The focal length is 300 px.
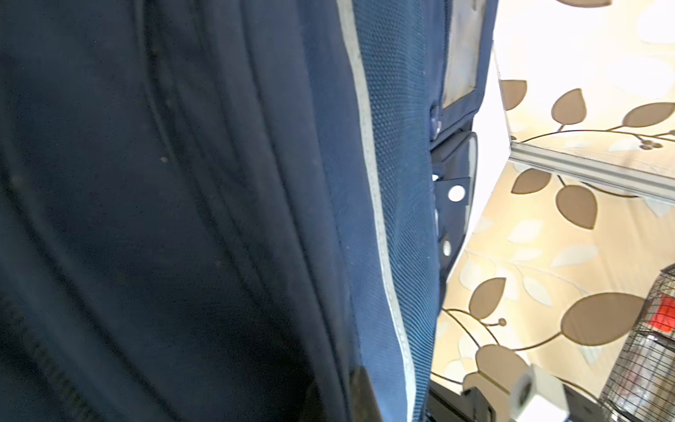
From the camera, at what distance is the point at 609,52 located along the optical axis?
383 millimetres

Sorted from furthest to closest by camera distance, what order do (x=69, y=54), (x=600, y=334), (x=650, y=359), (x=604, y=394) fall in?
(x=600, y=334)
(x=604, y=394)
(x=650, y=359)
(x=69, y=54)

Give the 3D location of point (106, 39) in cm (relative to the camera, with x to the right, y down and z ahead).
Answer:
(-4.7, -3.3, 6.2)

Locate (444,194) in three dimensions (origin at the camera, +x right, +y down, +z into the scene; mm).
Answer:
(109, -15, 297)

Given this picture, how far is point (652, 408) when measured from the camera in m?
0.431

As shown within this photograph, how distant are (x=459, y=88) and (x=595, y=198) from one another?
0.572 metres

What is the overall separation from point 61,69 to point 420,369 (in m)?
0.146

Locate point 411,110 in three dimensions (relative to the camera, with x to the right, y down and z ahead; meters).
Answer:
(0.030, -0.038, 0.120)

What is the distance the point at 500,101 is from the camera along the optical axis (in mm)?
532

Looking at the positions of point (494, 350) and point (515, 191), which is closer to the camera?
point (494, 350)

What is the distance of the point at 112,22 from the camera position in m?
0.062

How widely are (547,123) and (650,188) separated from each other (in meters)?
0.223

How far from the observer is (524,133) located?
0.647 m

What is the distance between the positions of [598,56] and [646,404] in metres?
0.483

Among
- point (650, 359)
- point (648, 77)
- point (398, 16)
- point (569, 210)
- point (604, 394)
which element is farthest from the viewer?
point (569, 210)

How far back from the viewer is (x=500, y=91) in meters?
0.539

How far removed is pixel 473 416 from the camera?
0.255 m

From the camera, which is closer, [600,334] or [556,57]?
[556,57]

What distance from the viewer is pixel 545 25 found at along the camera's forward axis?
395mm

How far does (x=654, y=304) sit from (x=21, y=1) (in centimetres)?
70.2

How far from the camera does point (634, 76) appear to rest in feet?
1.299

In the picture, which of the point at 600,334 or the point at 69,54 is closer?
the point at 69,54

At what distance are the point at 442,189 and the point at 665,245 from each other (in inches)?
22.39
